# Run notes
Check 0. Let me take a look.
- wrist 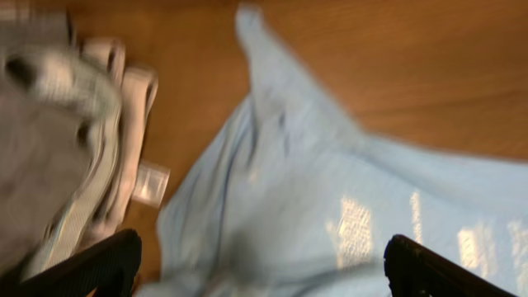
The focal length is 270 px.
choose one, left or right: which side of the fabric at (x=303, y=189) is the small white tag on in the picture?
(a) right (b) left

(b) left

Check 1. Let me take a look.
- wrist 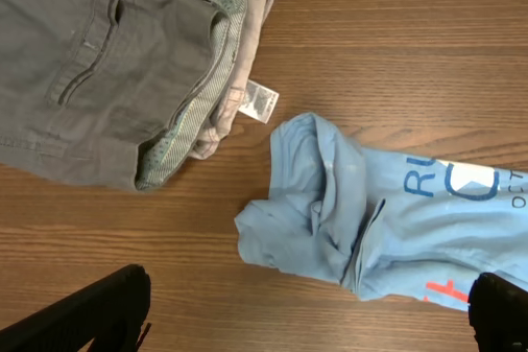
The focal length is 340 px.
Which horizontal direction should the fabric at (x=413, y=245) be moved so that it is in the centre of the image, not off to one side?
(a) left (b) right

(a) left

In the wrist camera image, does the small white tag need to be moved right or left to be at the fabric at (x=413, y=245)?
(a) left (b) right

(b) right

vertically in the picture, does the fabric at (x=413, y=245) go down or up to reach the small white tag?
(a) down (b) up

(b) up

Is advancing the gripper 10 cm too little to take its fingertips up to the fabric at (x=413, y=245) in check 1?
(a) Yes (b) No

(a) Yes

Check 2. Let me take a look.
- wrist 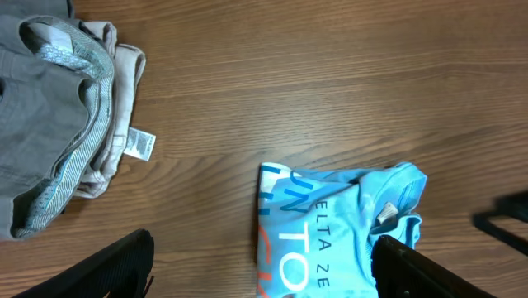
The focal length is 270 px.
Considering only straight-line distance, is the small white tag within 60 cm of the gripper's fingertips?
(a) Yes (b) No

(a) Yes

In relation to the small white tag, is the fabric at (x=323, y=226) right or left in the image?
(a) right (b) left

(a) right

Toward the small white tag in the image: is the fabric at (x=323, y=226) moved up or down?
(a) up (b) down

(a) up

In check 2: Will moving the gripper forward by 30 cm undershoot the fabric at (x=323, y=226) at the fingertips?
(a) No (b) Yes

(a) No

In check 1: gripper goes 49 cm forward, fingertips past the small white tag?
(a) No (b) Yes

(b) Yes

